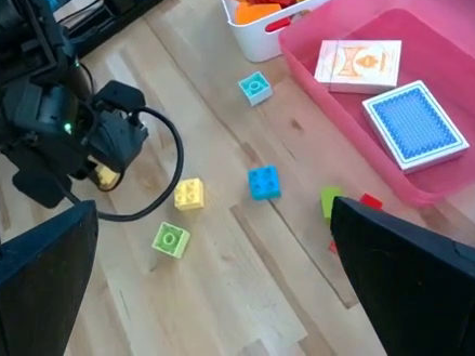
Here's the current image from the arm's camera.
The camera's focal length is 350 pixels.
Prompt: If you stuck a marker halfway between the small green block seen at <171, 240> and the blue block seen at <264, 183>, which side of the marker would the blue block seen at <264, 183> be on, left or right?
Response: Right

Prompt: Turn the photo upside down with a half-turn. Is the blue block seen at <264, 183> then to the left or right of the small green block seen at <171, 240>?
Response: Left

